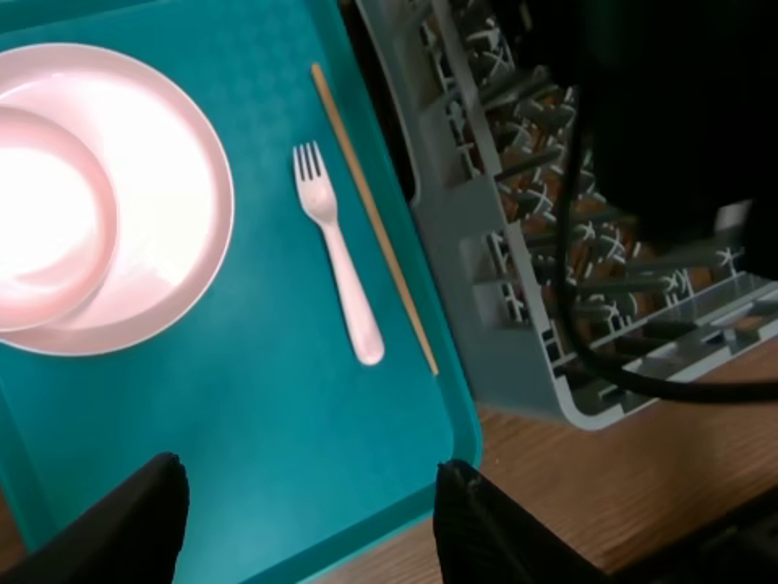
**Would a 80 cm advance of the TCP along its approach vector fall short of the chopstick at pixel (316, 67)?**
Nope.

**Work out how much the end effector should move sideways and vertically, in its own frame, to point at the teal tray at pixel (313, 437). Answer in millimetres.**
1 mm right, then 180 mm down.

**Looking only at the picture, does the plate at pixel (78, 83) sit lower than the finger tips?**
Nope.

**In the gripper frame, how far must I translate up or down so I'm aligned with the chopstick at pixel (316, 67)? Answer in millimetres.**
52 mm up.

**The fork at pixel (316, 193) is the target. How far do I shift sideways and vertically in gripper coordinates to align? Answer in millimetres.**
3 mm right, then 27 mm down.

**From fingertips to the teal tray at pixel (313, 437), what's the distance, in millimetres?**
About 280 mm.

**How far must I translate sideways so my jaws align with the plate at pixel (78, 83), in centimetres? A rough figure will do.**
14 cm left.

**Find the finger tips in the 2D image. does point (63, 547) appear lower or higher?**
Lower.

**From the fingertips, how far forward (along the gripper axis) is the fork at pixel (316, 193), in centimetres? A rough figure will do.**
About 29 cm.

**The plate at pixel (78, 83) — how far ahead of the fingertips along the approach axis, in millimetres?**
About 276 mm.

